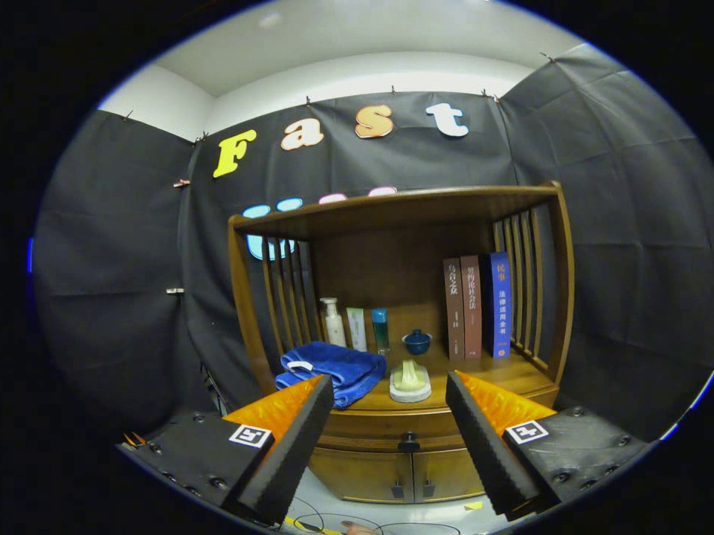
Locate a teal bottle with one point. (Use "none" if it's out of view.) -> <381, 331>
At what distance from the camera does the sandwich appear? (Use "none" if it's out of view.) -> none
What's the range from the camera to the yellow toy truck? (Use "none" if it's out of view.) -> none
How far is the folded blue towel from me, looking through this camera? (Use "none" if it's out of view.) -> Somewhere near 41.7 centimetres.
Point to the white pump bottle. (Use "none" if it's out of view.) -> <333, 321>
is the camera less than 220 centimetres away from the spot at pixel <482, 121>
Reply YES or NO. -> YES
